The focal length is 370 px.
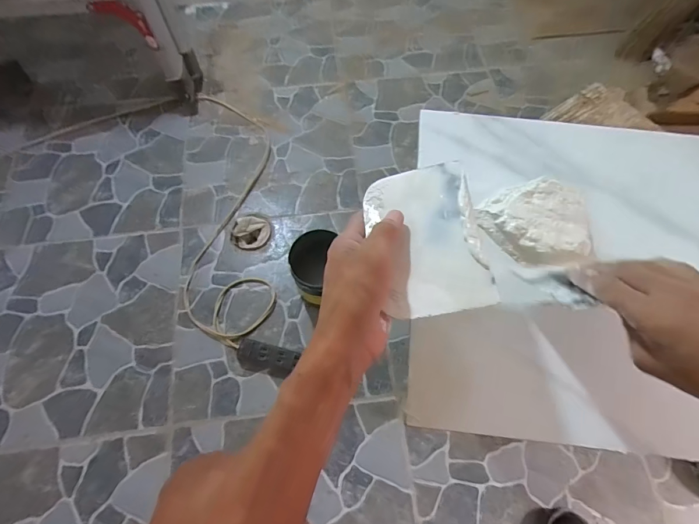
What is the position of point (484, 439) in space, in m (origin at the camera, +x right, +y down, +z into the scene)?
(0.226, 0.297, 0.619)

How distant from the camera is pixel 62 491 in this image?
1.860 feet

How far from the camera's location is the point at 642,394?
36.0 centimetres

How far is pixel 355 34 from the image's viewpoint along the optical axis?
41.30 inches

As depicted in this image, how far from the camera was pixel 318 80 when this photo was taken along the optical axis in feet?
3.212

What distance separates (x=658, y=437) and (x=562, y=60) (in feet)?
3.209

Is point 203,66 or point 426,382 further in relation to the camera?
point 203,66

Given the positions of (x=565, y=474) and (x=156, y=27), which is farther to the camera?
(x=156, y=27)

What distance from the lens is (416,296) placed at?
291 millimetres

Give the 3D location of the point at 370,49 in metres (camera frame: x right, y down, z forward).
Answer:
(0.059, -0.587, 1.021)

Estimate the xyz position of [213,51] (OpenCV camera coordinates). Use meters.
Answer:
(-0.375, -0.581, 1.020)

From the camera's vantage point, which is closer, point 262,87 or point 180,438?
point 180,438

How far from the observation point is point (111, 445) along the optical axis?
0.604m

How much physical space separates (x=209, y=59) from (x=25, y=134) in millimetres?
501

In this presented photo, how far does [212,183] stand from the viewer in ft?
2.701

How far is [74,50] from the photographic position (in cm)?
109.8

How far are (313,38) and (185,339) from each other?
0.870 m

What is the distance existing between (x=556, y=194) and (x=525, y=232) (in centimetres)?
6.8

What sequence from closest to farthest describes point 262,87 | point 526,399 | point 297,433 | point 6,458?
point 297,433, point 526,399, point 6,458, point 262,87

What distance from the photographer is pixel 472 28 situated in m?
1.041

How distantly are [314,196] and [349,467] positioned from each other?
533mm

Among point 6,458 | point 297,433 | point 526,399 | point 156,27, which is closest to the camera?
point 297,433

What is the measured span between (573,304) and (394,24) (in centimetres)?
105.3
